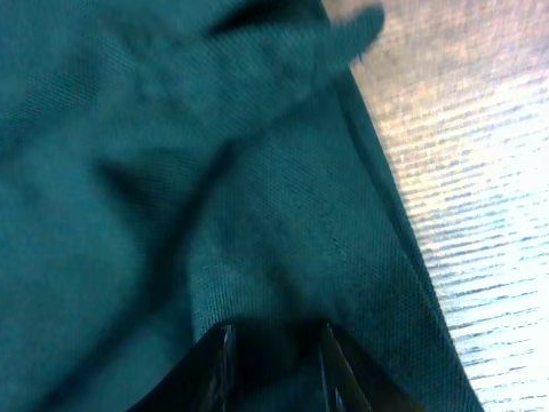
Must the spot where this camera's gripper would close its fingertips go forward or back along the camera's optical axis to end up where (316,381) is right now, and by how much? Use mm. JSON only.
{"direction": "back", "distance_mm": 32}

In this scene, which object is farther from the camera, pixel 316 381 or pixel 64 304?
pixel 64 304

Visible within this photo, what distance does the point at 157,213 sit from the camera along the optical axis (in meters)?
0.106

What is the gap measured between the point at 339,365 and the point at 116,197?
0.076 meters

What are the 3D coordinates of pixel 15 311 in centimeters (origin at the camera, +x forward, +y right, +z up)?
(11.8, -8.3, -3.4)

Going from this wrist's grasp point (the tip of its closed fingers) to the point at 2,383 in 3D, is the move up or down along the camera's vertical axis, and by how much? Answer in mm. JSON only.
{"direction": "down", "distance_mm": 24}

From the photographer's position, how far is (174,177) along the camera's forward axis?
0.104 metres

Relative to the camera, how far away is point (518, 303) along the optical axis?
0.097 meters

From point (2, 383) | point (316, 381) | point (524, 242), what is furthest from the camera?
point (2, 383)

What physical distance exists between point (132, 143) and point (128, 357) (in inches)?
2.55

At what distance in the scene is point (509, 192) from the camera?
0.094m

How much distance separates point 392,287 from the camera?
96 millimetres

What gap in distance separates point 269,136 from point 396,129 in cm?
3.3

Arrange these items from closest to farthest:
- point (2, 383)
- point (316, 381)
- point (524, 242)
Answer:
1. point (316, 381)
2. point (524, 242)
3. point (2, 383)

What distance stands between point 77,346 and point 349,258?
8.8 cm

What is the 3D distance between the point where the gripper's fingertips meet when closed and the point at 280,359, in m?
0.008

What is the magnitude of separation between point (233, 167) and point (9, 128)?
71 mm

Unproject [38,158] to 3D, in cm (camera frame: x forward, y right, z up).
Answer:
(11.1, -7.1, 1.4)

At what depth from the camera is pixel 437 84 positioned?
93mm

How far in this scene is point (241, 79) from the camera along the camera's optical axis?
0.307ft

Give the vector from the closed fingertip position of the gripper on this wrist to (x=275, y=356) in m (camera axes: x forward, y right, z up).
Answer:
(0.004, -0.001, -0.006)

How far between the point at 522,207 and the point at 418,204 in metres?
0.026

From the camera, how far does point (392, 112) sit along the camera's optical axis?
96 millimetres

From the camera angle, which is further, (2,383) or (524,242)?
(2,383)

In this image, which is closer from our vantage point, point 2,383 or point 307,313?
point 307,313

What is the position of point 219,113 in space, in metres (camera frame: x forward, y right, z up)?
(0.097, -0.014, 0.024)

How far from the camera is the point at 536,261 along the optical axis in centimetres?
9.5
